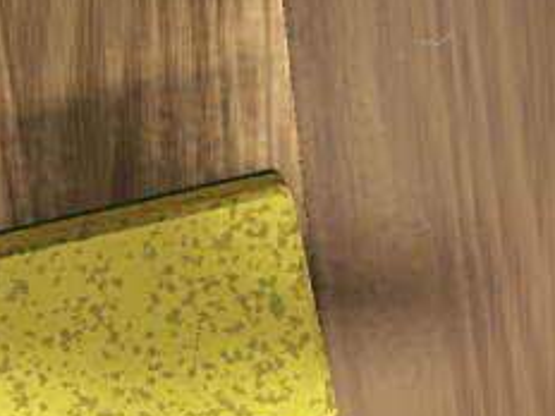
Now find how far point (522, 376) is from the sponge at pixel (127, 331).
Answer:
4.5 inches
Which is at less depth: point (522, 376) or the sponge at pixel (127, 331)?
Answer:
the sponge at pixel (127, 331)
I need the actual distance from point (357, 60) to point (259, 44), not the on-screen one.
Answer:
1.0 inches
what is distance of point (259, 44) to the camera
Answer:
9.2 inches
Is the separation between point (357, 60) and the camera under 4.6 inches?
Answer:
no
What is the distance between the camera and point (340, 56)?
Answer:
9.2 inches
